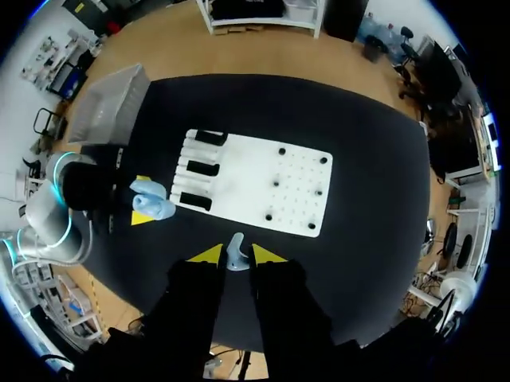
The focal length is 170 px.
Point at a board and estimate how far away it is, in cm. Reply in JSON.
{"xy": [263, 179], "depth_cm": 29.9}
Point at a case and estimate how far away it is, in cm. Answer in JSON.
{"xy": [152, 199], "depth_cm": 16.8}
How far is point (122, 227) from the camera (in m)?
0.34
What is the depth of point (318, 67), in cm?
106.4
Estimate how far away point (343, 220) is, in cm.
27.6
